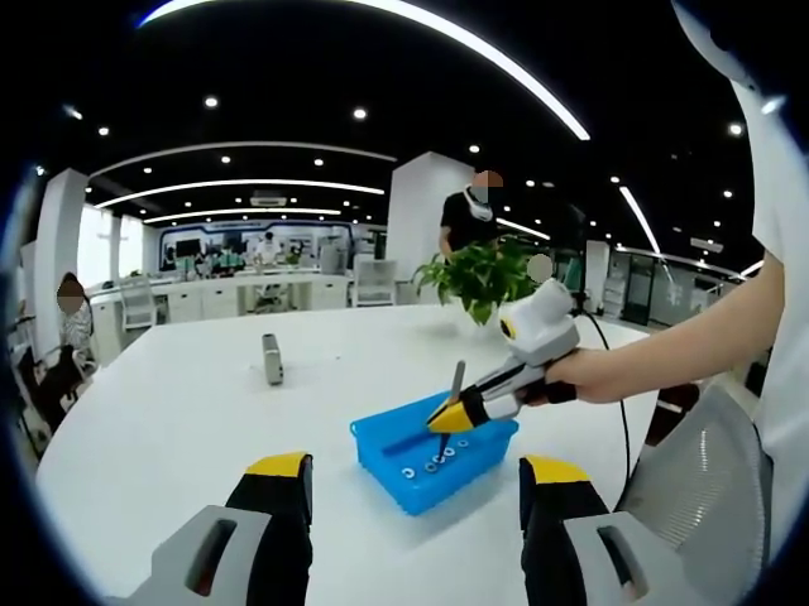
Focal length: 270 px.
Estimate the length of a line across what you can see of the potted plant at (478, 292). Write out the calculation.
Actual size ≈ 23.8 cm
Edges: (466, 246), (486, 323)
Size in the image = sqrt((486 - 466)^2 + (323 - 246)^2) = 80 px
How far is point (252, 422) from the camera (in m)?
0.321
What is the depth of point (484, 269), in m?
0.709
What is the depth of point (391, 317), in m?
1.039
